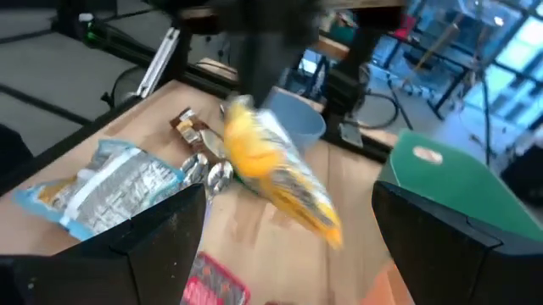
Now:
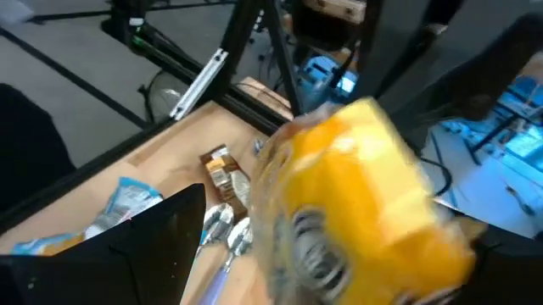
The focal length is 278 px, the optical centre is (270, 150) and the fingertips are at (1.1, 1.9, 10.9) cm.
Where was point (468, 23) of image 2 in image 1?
out of view
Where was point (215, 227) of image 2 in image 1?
[194, 169]
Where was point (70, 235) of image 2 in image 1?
[64, 177]
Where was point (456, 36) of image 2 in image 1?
out of view
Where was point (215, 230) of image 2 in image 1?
[194, 171]
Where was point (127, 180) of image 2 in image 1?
[107, 141]
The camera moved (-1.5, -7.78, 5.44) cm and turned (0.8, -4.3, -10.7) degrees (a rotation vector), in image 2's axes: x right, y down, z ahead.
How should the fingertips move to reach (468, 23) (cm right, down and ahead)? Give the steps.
Same point in image 1: out of view, so can't triangulate
Depth by eye: about 10.2 cm
Right of the camera: about 7.4 cm
Down from the camera: about -4.8 cm
From the fingertips = (right, down, depth) - fingertips = (7.4, -4.8, 10.2) - (1.1, 1.9, 10.9) = (6.3, -6.7, -0.7) cm
If I closed now, would that point be between the fingertips? no
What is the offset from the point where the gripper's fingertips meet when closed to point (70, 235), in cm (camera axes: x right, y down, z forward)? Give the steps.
Same point in image 1: (64, 177)
Lens distortion: small
With the camera's turn undone = (64, 177) rotated by (-0.8, 4.3, 10.7) degrees = (93, 145)
Disparity in y = 145 - 235 = -90 px
Pixels from centre = 145 - 150 = -5 px
Depth = (focal length * move down - pixels from centre * move ahead) / disparity = (278 * (-7.78) - (-5) * 5.44) / (-90) = (-2162.84 - (-27.2)) / (-90) = -2135.64 / (-90) = 23.7 cm
Right of the camera: about -17.3 cm
Down from the camera: about 7.3 cm
From the fingertips = (right, down, depth) - fingertips = (-17.3, 7.3, 23.7) - (1.1, 1.9, 10.9) = (-18.4, 5.4, 12.8) cm
If I closed now, would that point be between the fingertips? no
